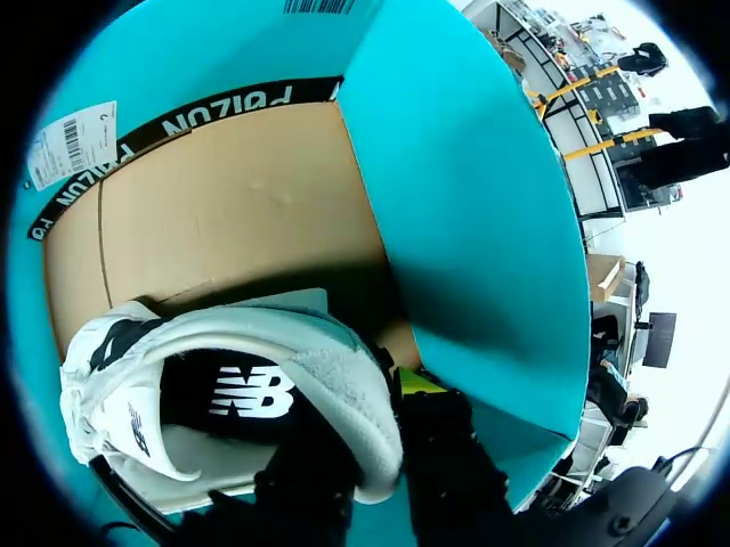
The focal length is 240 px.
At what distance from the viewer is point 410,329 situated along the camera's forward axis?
0.20 m

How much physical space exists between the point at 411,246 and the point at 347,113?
0.13 meters

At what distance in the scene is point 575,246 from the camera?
6.3 centimetres

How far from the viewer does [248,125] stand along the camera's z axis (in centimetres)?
14.8

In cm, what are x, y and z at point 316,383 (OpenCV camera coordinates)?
(-2.0, 3.2, 6.7)

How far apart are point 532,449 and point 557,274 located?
0.09m

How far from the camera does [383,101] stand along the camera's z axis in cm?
12.5

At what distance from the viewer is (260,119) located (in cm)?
15.1

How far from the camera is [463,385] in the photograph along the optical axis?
15.3 cm

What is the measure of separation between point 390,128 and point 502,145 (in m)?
0.08

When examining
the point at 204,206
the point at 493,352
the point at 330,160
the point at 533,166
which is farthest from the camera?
the point at 330,160

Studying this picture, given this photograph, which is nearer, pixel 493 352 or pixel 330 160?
pixel 493 352

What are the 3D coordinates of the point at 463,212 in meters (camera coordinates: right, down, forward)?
(0.039, -0.033, 0.108)

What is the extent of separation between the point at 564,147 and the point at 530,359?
9.092 ft

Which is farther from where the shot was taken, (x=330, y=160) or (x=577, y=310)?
(x=330, y=160)

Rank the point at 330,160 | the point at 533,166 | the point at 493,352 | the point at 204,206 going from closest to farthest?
the point at 533,166, the point at 493,352, the point at 204,206, the point at 330,160

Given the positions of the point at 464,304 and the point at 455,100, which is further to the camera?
the point at 464,304

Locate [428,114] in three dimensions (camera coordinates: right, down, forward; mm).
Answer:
(24, -85, 100)

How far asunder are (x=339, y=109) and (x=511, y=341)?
0.744 feet

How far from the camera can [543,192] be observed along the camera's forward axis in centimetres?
6.8

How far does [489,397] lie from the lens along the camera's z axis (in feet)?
0.42

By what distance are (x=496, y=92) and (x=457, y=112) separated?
2.3 centimetres

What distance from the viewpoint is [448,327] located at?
0.15 m
